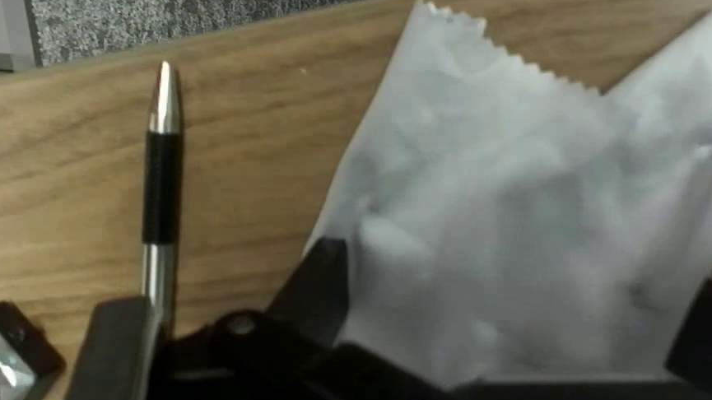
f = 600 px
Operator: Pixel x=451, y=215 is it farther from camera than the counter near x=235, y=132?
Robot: No.
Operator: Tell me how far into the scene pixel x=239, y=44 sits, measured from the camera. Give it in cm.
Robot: 16.8 cm.
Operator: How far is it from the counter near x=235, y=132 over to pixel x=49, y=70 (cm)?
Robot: 6.6 cm.
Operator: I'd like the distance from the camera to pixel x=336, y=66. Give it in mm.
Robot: 159 mm.
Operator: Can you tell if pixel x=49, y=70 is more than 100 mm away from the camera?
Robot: Yes.
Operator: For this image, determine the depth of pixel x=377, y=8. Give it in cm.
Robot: 15.3 cm.
